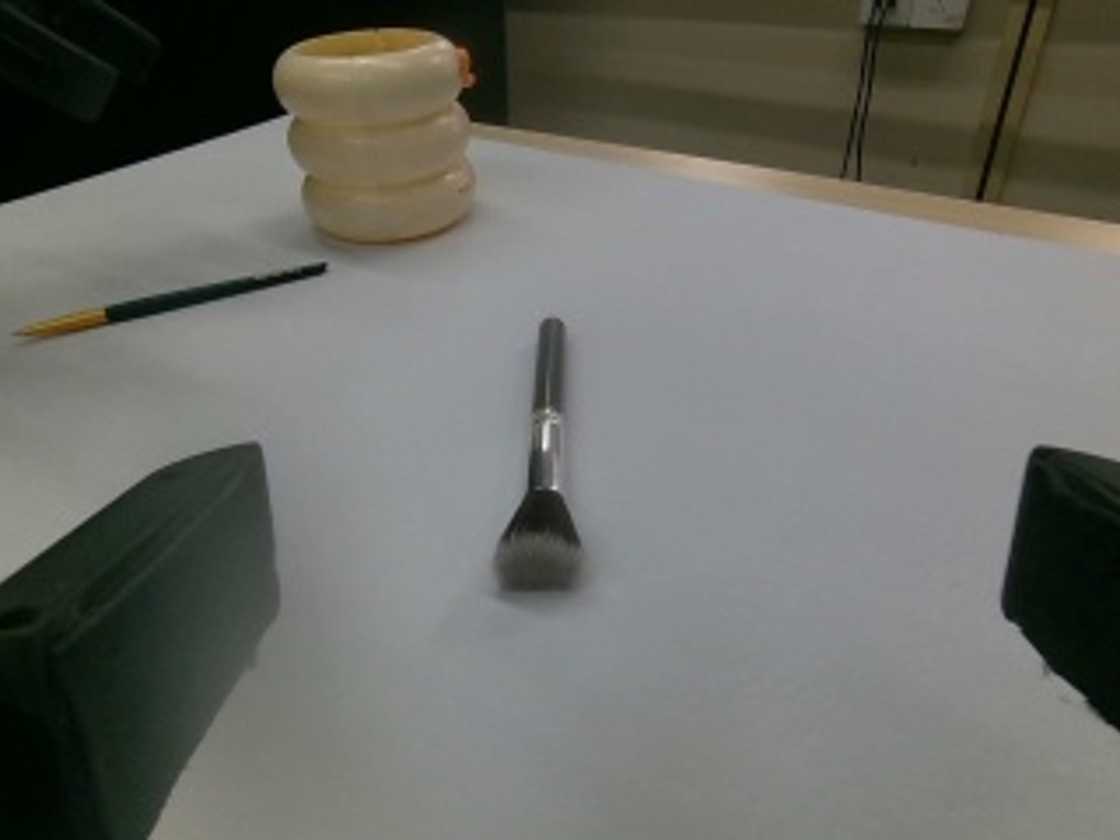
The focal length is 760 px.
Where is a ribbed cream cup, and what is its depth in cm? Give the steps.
Location: (369, 134)
Opposite edges: (288, 145), (472, 125)
Size in pixels = √((472 − 288)² + (145 − 125)²) = 185 px
True size ≈ 10.2 cm
Distance from the camera = focal length × true size ÷ size in pixels = 760 × 10.2 ÷ 185 = 41.9 cm
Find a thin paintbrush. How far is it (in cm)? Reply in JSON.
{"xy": [180, 302], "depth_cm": 38.0}
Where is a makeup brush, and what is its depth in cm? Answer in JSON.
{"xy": [540, 435], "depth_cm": 26.6}
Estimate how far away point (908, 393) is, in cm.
29.1
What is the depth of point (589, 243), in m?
0.422
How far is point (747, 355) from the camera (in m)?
0.320
